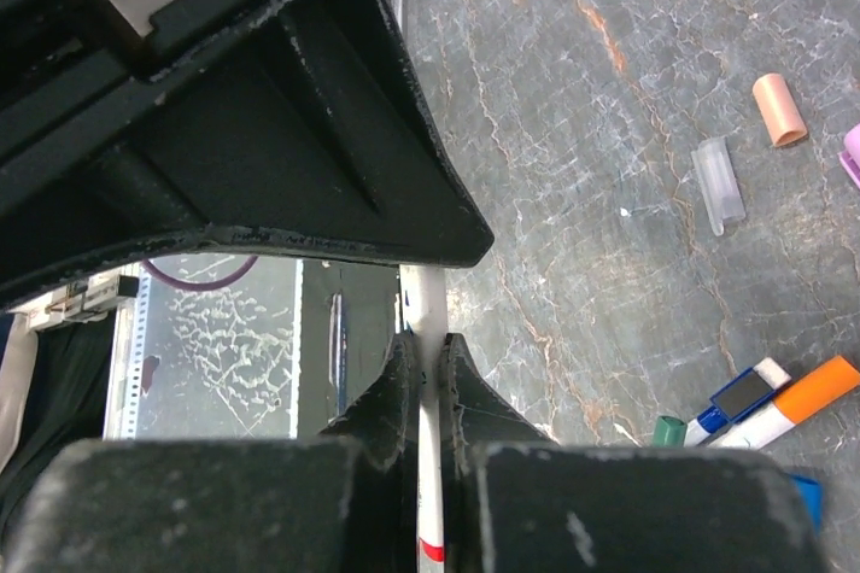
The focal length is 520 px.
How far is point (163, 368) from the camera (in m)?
0.616
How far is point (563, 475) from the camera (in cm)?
3.3
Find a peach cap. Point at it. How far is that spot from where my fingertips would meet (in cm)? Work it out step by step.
Where the fingertips would meet: at (433, 344), depth ≈ 15.0 cm
Peach cap: at (788, 129), depth ≈ 21.9 cm
Forward = object depth - fingertip depth = 21.9 - 15.0 = 6.9 cm
Right of the fingertips ≈ 15.0 cm
Down from the fingertips ≈ -8.3 cm
Total distance = √(forward² + right² + down²) = √(6.9² + 15.0² + (-8.3)²) = 18.5 cm
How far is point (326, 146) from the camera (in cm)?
10.6
